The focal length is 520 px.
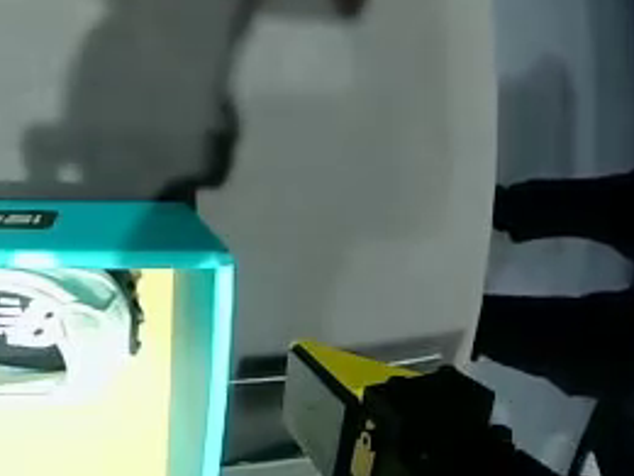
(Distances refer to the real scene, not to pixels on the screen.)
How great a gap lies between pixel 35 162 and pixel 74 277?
0.105 metres

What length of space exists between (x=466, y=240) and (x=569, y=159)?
4.328 ft

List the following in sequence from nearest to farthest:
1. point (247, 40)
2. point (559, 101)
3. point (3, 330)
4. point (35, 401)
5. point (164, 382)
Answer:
point (35, 401), point (3, 330), point (247, 40), point (164, 382), point (559, 101)

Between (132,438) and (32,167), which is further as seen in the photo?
(132,438)

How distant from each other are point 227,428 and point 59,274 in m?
0.215

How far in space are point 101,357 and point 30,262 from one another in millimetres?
76

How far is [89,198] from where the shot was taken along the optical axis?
1.032 ft

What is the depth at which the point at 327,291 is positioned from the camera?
400 mm

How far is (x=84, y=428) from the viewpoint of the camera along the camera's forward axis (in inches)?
13.68

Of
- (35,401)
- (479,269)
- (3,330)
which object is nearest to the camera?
(35,401)

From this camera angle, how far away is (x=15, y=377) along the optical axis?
243 millimetres

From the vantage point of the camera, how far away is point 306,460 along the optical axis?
1.388 feet

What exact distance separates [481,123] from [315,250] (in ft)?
0.602

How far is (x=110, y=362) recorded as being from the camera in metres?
0.246

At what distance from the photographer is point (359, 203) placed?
1.292 feet

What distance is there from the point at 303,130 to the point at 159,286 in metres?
0.149

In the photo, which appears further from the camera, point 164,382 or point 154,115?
point 164,382

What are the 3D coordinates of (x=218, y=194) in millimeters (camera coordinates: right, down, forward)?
(-68, -30, 349)

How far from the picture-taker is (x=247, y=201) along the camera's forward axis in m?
0.358

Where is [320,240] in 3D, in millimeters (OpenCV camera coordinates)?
(3, 2, 388)

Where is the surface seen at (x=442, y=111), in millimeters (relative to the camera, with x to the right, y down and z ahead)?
(107, -97, 408)

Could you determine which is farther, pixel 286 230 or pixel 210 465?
pixel 286 230

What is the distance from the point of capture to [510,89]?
4.567 ft
